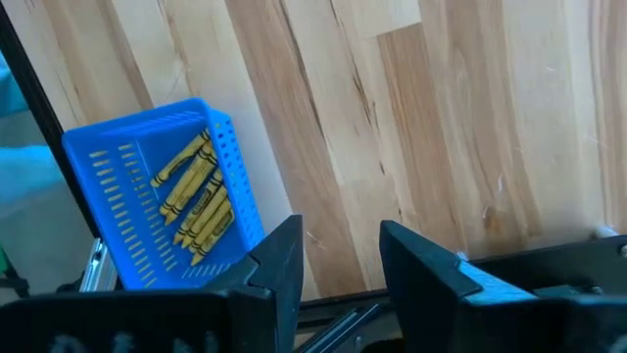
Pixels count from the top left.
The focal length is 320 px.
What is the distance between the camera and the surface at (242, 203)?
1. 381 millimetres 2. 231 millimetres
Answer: 2
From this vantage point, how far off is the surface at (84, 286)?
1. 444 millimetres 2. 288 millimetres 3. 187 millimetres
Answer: 2
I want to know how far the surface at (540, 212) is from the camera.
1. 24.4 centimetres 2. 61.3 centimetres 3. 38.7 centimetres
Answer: 1
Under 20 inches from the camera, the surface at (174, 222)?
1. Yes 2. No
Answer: 1
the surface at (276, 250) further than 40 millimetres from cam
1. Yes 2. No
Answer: 1
